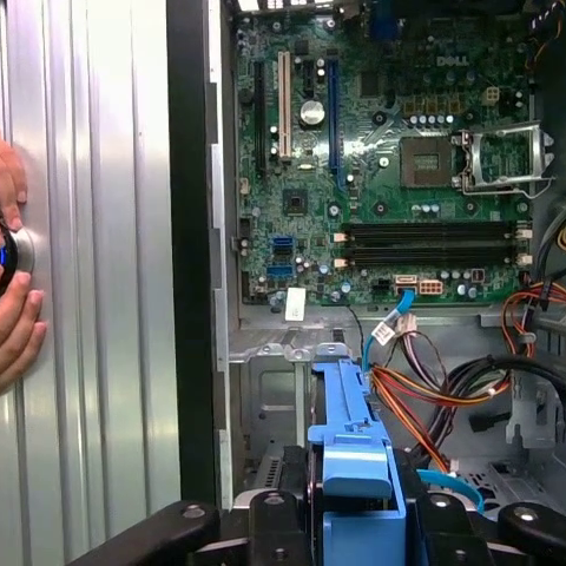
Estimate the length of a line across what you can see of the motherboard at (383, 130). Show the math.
Actual size ≈ 22.7 cm
Opposite edges: (383, 28), (385, 302)
Size in the image = √((385 − 383)² + (302 − 28)²) = 274 px
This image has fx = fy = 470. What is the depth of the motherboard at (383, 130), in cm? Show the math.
Depth = focal length × actual size ÷ size in the image = 470 × 22.7 ÷ 274 = 38.9 cm
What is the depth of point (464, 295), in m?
0.393
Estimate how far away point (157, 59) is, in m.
0.405
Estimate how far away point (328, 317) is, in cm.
40.4
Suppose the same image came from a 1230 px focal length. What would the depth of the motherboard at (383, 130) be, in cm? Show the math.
Depth = focal length × actual size ÷ size in the image = 1230 × 22.7 ÷ 274 = 101.9 cm
